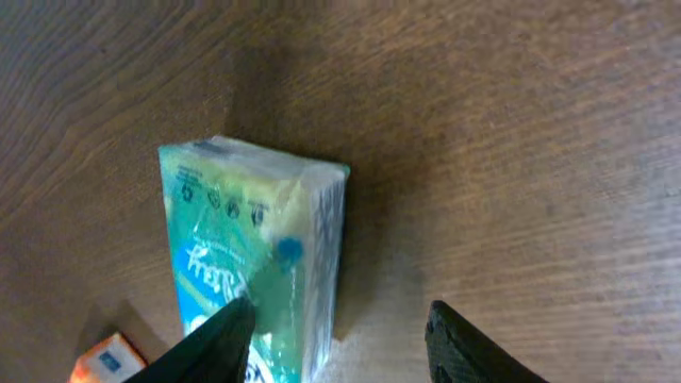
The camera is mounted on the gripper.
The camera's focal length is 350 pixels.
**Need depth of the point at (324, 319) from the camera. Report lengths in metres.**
Somewhere near 0.109 m.

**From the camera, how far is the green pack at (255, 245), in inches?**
The depth is 3.4 in.

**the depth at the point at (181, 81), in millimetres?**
Looks like 121 mm.

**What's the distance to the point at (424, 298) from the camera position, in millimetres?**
I'd say 105 mm.

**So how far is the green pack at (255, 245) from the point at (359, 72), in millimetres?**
That's roughly 53 mm.

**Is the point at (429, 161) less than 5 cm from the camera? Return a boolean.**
false

